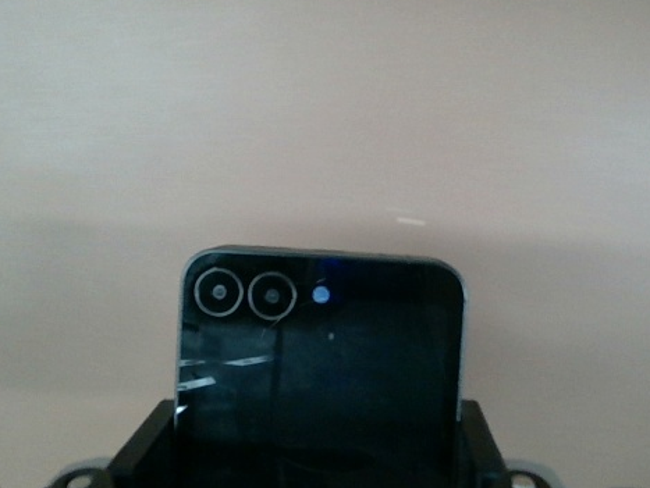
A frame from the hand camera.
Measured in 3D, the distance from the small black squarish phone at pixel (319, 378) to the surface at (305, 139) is 15.6 cm.
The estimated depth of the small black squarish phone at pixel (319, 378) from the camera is 14.6 cm.
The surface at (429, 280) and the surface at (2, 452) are 26.1 cm apart.
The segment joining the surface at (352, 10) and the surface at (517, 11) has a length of 8.6 cm.
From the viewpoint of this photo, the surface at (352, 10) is 26.6 cm away.
